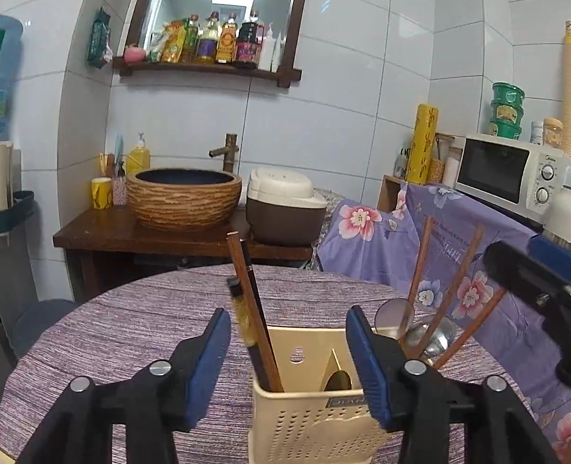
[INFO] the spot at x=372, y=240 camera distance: 84.2 cm
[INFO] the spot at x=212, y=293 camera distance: 52.6 cm
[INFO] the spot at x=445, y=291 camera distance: 84.7 cm
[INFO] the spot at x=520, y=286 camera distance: 8.7 cm
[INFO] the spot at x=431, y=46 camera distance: 114.7 cm
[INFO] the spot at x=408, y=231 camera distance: 98.3 cm
